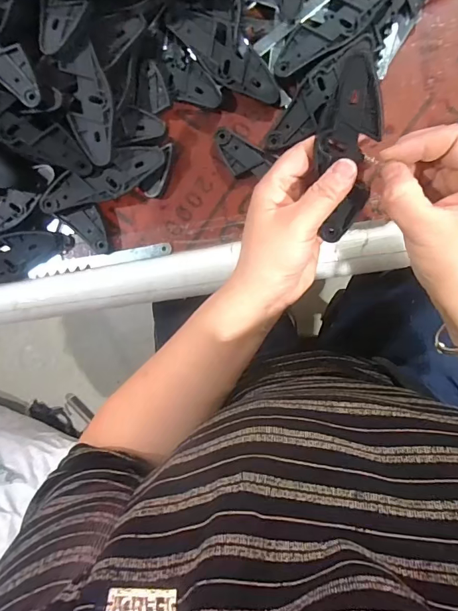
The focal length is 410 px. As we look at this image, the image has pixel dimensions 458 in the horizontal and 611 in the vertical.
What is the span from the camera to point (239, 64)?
364 millimetres

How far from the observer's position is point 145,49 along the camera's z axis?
37.4cm

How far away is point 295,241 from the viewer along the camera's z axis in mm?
270

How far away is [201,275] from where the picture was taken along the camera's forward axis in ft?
1.314

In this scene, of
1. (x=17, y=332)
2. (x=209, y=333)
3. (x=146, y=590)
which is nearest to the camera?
(x=146, y=590)

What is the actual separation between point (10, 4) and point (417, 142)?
1.113ft

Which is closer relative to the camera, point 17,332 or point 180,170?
point 180,170

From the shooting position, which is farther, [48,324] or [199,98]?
[48,324]

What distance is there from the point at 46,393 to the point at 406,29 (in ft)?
3.936

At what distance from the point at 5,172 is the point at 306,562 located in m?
0.390

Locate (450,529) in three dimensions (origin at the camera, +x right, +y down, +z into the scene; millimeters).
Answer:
(105, 105, 203)

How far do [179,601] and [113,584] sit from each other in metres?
0.028

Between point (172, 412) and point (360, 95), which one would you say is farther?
point (172, 412)

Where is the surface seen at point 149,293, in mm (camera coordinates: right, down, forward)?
(-78, -13, 397)

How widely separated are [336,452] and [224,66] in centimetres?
34.0

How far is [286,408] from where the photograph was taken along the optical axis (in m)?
0.251

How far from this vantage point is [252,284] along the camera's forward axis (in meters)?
0.279

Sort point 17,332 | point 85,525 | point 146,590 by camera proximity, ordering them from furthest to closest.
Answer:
point 17,332 → point 85,525 → point 146,590

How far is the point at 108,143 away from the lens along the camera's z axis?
35.3cm

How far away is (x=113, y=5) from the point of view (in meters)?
0.339

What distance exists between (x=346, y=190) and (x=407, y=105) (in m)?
0.171

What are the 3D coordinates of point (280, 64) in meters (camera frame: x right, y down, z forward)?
(0.048, -0.224, 0.360)

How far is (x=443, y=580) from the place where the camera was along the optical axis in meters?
0.193
